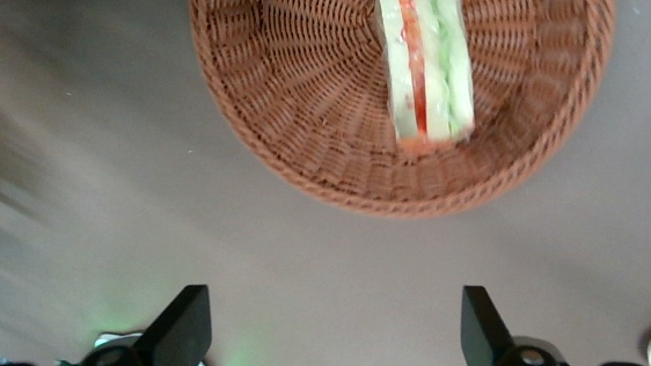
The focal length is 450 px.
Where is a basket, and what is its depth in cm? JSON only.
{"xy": [289, 39], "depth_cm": 36.9}
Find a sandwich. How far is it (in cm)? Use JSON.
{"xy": [424, 39], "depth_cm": 26.9}
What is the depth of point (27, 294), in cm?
60.0
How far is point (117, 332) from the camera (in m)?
0.587
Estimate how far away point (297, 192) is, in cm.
44.8
